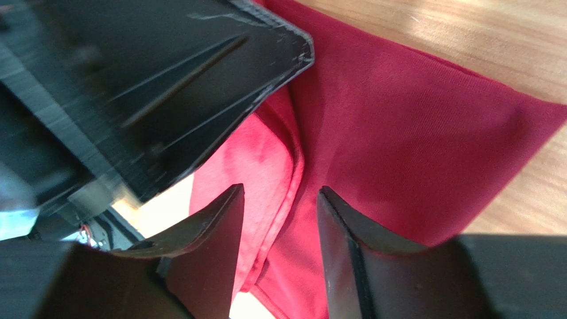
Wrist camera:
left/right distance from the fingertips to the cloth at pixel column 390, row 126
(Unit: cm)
Close to 5.0 centimetres right.
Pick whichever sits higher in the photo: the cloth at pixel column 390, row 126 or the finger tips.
In the photo, the cloth at pixel column 390, row 126 appears higher than the finger tips.
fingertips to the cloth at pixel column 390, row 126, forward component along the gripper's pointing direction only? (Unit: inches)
Around 0.4 inches to go.
